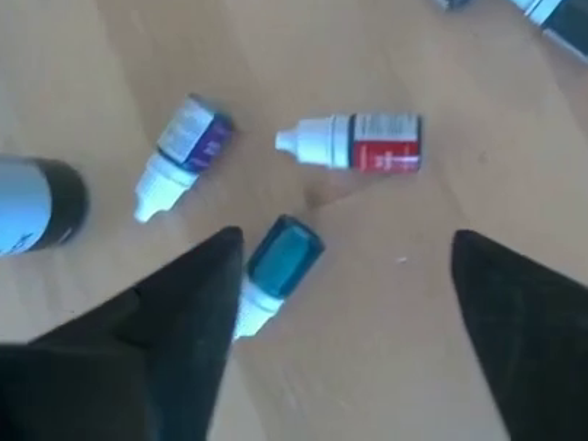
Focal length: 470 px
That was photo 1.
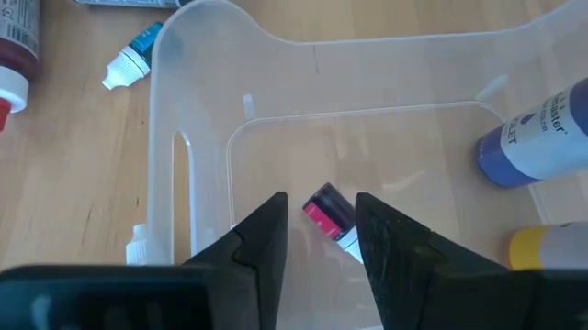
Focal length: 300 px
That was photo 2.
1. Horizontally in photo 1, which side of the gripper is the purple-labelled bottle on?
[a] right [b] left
[b]
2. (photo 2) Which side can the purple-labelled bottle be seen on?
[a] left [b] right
[b]
